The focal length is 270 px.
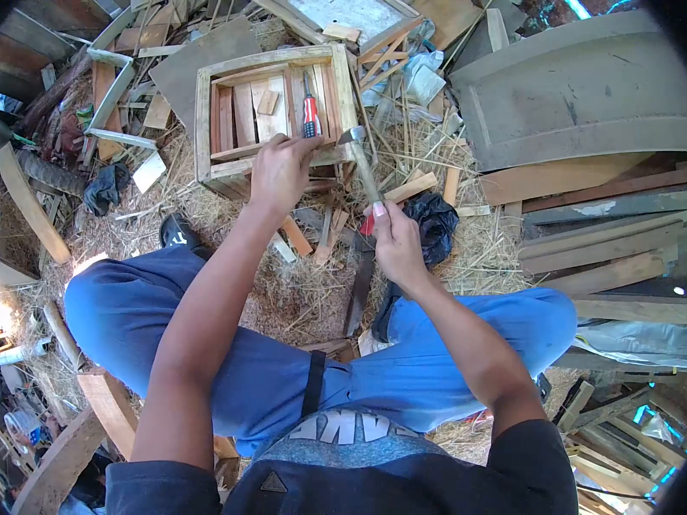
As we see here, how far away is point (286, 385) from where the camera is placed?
0.37 meters

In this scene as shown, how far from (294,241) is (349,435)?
0.49 m

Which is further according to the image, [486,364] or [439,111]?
[439,111]

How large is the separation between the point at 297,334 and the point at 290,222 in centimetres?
31.2

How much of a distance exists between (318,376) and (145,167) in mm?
792

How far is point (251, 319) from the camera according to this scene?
0.71 metres

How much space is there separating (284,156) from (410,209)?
1.256 ft

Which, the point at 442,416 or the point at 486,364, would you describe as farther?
the point at 442,416

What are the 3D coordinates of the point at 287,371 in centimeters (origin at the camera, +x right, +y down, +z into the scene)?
(-8.6, 17.8, 38.1)

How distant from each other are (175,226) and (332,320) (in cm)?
51.2

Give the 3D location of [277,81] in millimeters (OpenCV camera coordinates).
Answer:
(-122, -342, 419)

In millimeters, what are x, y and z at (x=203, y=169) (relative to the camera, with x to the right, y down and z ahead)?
(-232, -151, 382)

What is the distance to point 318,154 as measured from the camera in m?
0.41

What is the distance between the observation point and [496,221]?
72.4cm

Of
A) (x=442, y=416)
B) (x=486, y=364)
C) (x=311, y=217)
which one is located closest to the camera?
(x=486, y=364)

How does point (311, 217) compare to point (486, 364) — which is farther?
point (311, 217)

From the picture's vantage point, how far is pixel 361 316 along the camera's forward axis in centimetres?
71.8

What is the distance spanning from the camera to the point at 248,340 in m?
0.37

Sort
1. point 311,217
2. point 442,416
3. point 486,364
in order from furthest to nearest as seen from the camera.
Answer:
point 311,217, point 442,416, point 486,364

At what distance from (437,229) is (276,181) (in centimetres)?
48.7

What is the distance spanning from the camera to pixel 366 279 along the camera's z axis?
699mm

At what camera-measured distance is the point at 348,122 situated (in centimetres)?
39.9

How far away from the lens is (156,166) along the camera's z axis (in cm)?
62.3
